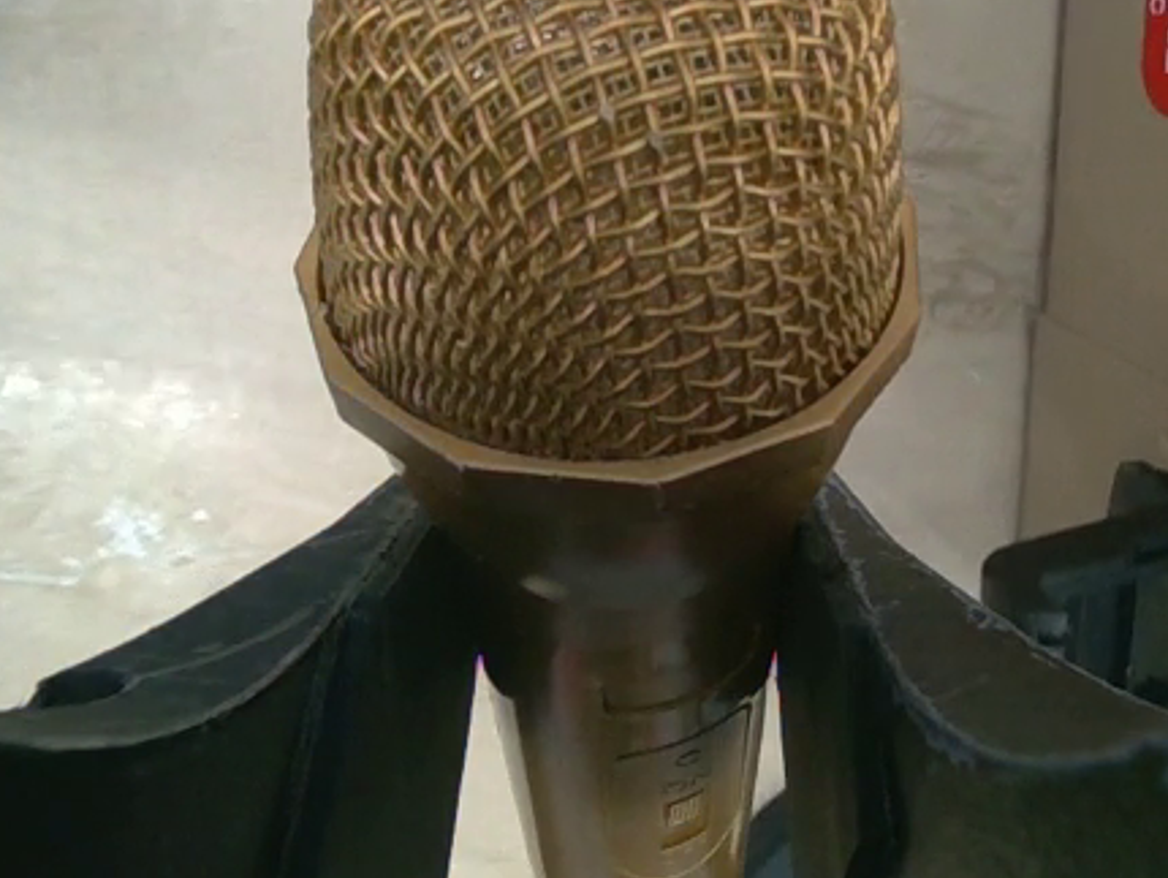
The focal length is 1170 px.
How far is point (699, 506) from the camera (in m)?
0.098
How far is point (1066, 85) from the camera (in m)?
0.318
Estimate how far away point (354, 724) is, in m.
0.079
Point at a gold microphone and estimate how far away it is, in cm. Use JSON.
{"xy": [609, 262], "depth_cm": 8.7}
